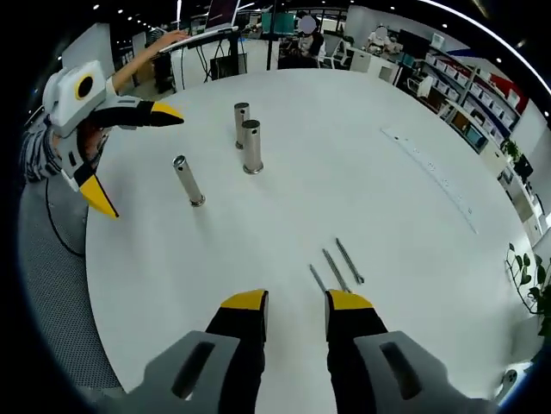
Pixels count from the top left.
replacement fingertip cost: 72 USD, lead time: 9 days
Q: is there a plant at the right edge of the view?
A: Yes, a green leafy one.
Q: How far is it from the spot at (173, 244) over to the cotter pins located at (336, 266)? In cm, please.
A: 16.3 cm
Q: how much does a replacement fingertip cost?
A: A replacement fingertip costs 72 USD.
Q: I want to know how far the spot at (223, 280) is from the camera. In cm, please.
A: 14.7 cm
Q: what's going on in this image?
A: A fisheye view of a white table in an office, with metal cylinders and thin metal pins on it, black and yellow gripper jaws at the bottom, and another gripper at the left.
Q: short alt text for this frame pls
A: Grippers over a white table with metal parts
